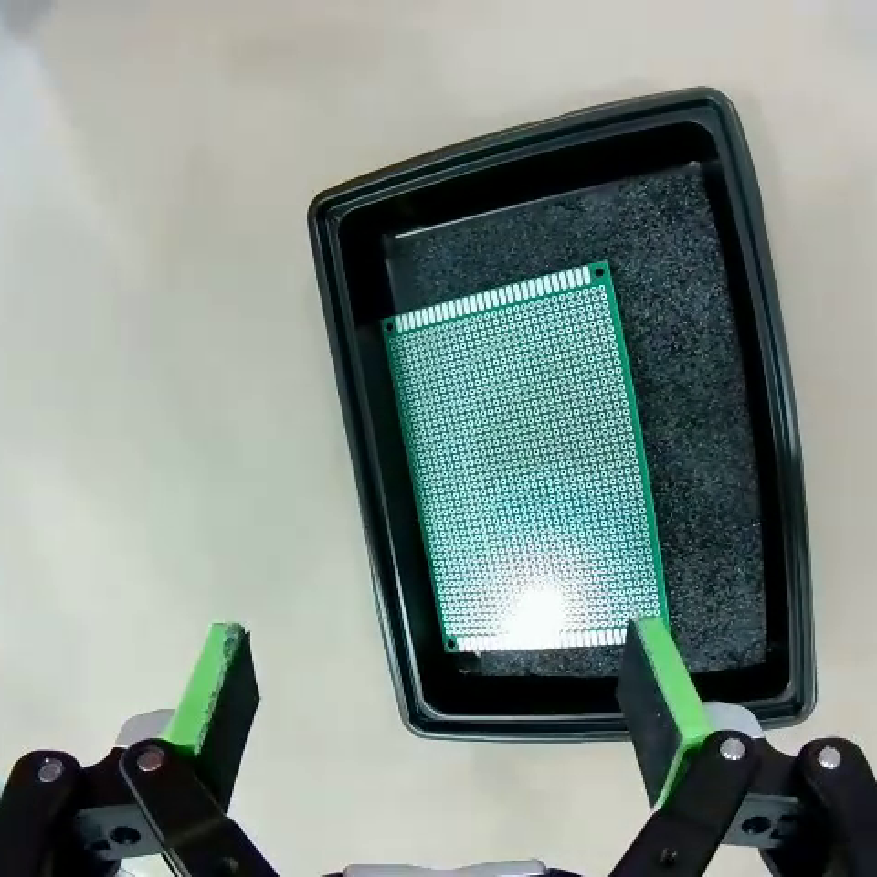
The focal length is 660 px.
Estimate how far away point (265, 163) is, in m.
0.245
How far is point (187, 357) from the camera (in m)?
0.272
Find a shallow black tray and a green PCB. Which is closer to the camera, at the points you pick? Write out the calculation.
Shallow black tray: pixel (682, 128), depth ≈ 16.5 cm
Green PCB: pixel (512, 382), depth ≈ 21.0 cm
Comparison: 16.5 < 21.0
Closer: shallow black tray
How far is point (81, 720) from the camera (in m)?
0.348
